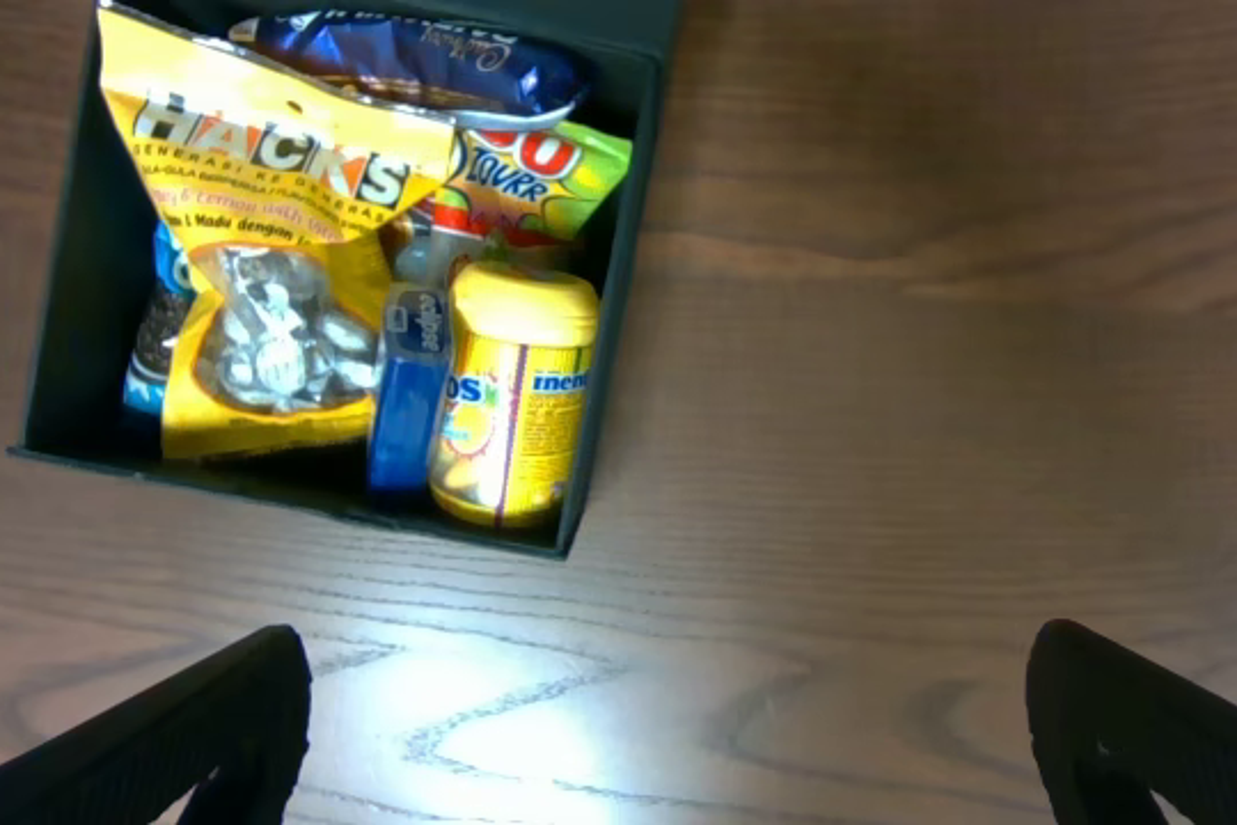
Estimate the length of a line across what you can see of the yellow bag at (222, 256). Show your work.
True size ≈ 15.1 cm
Edge pixels: (163, 450), (280, 67)
Size in the image = √((280 − 163)² + (450 − 67)²) = 400 px
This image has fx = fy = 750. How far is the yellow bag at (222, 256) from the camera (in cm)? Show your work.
Distance = focal length × true size / size in the image = 750 × 15.1 / 400 = 28.3 cm
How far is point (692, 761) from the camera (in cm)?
34.9
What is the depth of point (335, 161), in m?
0.269
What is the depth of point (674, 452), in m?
0.344
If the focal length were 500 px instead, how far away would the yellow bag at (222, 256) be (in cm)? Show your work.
Distance = focal length × true size / size in the image = 500 × 15.1 / 400 = 18.9 cm
